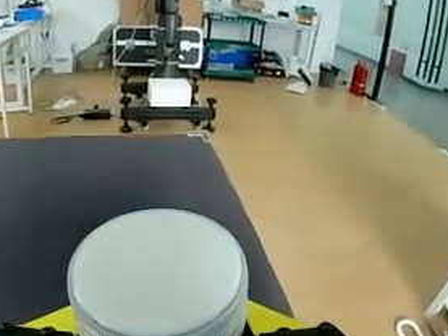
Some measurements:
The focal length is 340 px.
How far from the camera would you say point column 25, row 281 is?
A) 0.6ft
B) 0.9ft
C) 0.4ft
D) 1.4ft

B) 0.9ft

I need to know which is nearer the camera, point column 319, row 175 or point column 311, row 134.
A) point column 311, row 134
B) point column 319, row 175

B) point column 319, row 175

distance camera point column 117, row 141
A) 1.8ft
B) 3.8ft
C) 0.4ft
D) 0.9ft

A) 1.8ft

How far off is point column 80, row 147 from point column 283, row 88?
A) 18.7ft
B) 11.4ft

B) 11.4ft

Point column 81, row 10 is less than 6ft from camera, true?
A) Yes
B) No

B) No

